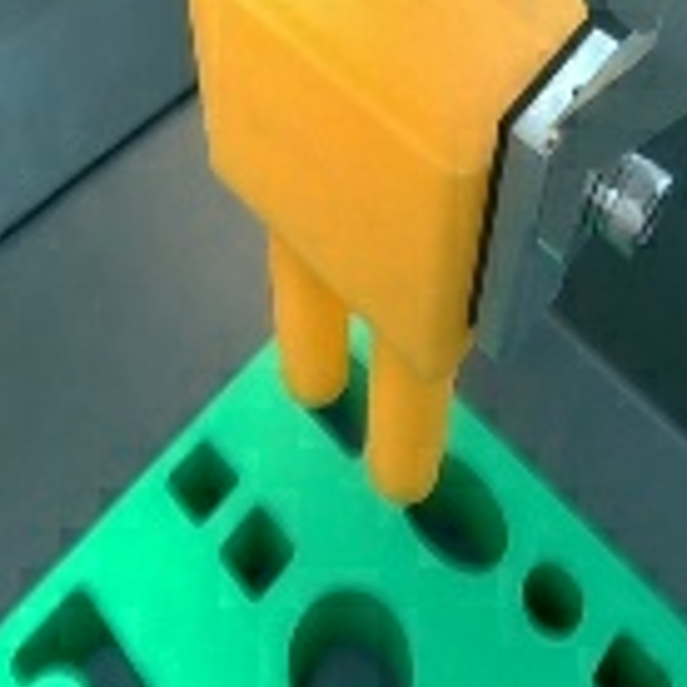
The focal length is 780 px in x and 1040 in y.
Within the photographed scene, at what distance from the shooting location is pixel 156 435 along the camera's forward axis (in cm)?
44.4

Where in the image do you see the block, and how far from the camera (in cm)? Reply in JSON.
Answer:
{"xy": [375, 116], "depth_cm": 11.7}

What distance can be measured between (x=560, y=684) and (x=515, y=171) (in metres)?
0.261

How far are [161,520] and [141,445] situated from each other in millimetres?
85

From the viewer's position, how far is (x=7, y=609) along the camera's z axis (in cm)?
39.7

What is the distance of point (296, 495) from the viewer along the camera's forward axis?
0.369 metres

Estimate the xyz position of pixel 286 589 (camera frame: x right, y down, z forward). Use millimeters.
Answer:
(-26, 83, 348)

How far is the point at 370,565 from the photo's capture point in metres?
0.353

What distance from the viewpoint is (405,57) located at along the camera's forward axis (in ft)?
0.386

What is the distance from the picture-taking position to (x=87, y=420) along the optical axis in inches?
17.68

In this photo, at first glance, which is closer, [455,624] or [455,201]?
[455,201]

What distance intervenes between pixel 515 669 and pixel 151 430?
0.741ft

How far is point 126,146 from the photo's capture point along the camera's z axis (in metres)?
0.554

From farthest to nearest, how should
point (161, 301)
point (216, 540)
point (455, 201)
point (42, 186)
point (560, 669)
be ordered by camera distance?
point (42, 186), point (161, 301), point (216, 540), point (560, 669), point (455, 201)

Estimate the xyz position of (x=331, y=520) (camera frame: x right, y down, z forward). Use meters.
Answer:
(-0.006, 0.062, 0.363)

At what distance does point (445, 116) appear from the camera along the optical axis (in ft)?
0.367

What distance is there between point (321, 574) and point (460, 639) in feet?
0.211

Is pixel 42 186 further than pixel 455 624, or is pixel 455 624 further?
pixel 42 186
